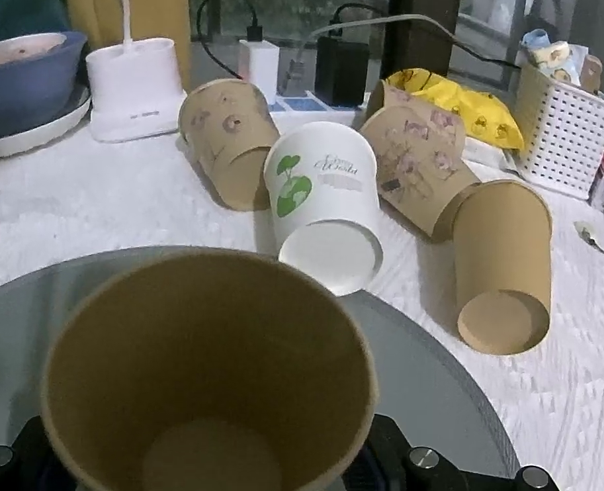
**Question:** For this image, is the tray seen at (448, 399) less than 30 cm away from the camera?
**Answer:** yep

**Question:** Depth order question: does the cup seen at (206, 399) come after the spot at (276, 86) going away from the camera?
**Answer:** nope

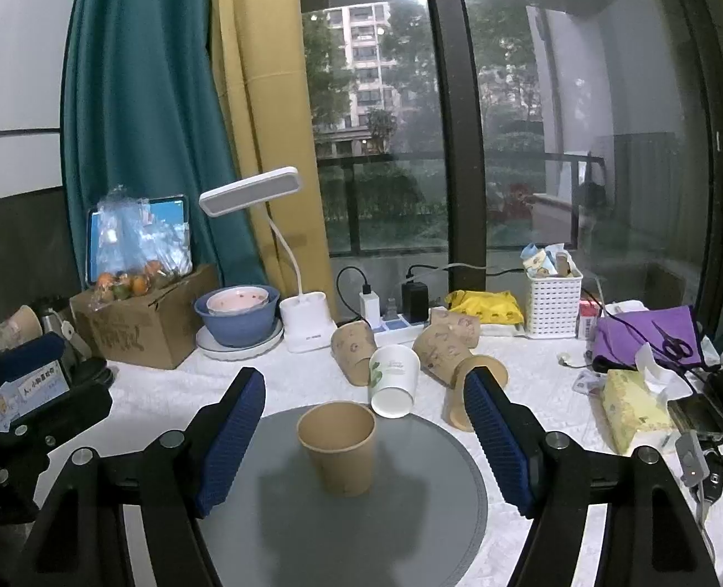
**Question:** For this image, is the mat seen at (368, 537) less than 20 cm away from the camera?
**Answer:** nope

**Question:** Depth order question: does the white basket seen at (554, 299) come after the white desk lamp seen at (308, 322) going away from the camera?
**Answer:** nope

